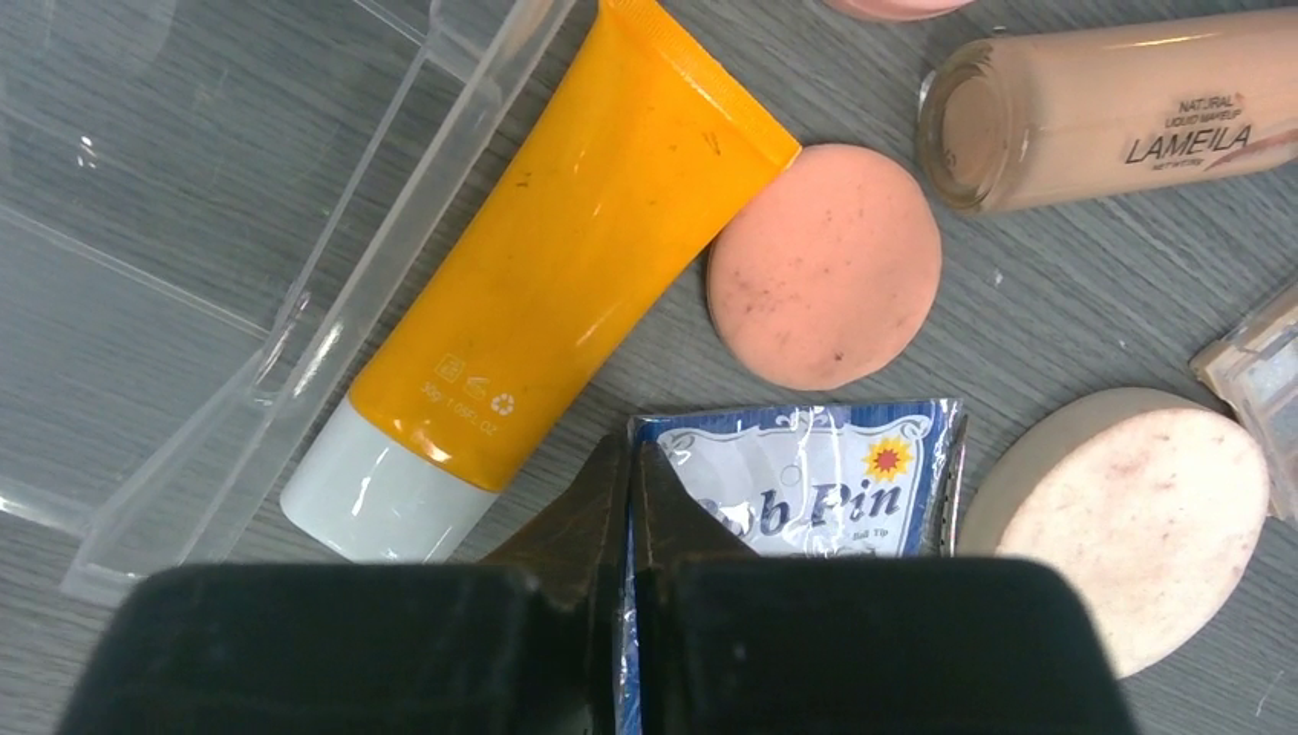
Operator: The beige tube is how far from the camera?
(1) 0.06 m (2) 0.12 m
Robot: 2
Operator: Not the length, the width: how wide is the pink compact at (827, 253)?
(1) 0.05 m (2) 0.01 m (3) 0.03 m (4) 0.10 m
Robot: 1
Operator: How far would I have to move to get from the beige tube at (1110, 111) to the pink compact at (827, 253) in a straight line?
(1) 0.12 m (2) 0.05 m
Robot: 2
